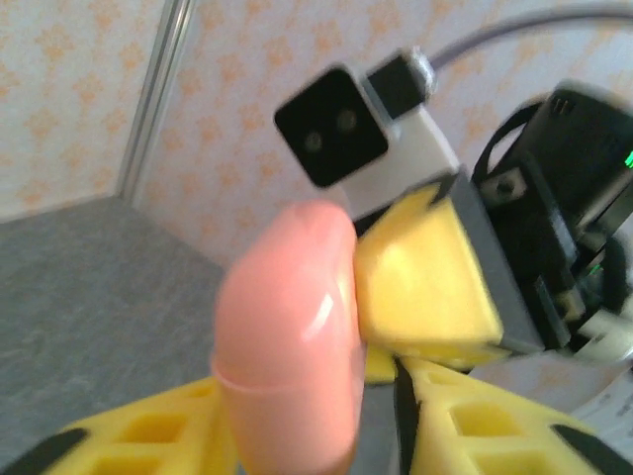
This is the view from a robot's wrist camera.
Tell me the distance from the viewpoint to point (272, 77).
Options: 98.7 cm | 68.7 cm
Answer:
68.7 cm
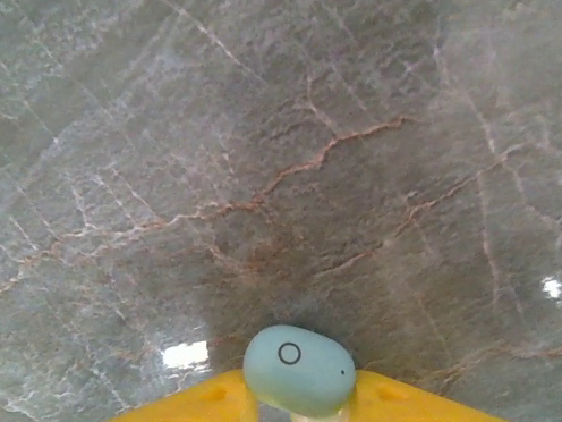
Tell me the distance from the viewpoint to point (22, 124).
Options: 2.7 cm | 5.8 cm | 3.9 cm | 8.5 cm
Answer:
8.5 cm
